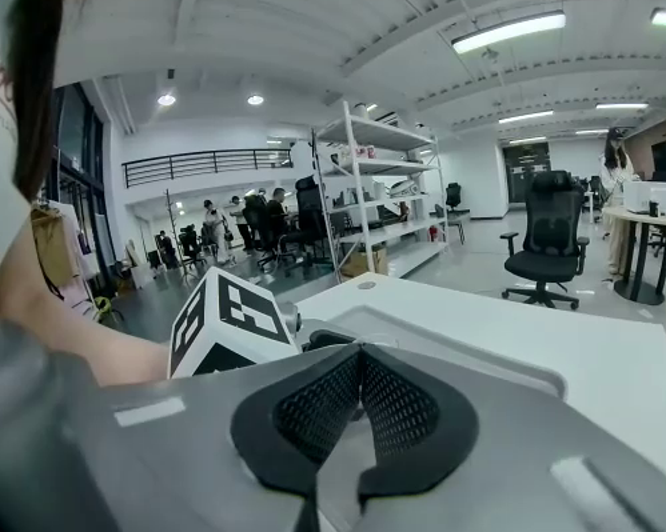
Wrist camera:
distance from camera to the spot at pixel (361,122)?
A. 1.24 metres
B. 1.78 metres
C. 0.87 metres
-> A. 1.24 metres
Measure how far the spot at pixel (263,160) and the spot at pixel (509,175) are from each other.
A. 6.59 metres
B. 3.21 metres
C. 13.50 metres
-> A. 6.59 metres
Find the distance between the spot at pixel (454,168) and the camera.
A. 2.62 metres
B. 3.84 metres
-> B. 3.84 metres
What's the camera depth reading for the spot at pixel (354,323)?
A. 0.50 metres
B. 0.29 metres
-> B. 0.29 metres
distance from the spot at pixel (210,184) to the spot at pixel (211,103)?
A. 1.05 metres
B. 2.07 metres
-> B. 2.07 metres
